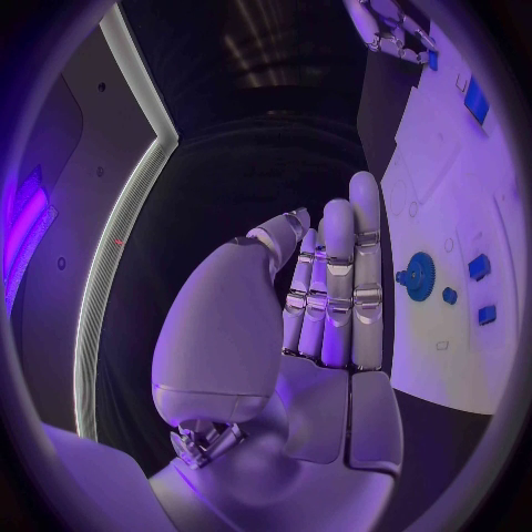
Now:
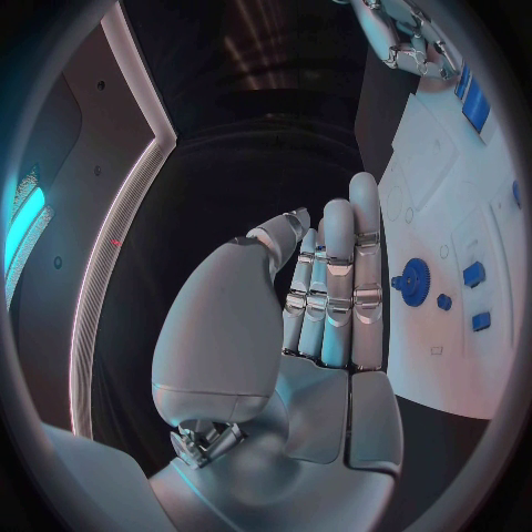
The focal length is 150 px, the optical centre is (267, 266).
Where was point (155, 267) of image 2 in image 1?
[159, 266]
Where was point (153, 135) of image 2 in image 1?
[155, 135]
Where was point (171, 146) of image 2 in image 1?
[173, 146]
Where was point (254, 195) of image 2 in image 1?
[257, 192]
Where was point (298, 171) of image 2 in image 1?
[301, 167]
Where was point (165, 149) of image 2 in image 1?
[167, 148]
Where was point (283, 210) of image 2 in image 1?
[283, 209]
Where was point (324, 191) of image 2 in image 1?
[326, 187]
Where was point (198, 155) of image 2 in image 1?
[201, 154]
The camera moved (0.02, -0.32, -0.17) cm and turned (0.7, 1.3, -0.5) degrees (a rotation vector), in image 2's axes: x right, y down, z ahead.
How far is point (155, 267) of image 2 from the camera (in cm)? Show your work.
In image 1: (159, 266)
Lens distortion: too large to triangulate
Depth by eye ≈ 74.7 cm
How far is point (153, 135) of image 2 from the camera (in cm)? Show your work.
In image 1: (155, 135)
Lens distortion: too large to triangulate
Depth by eye ≈ 110.8 cm
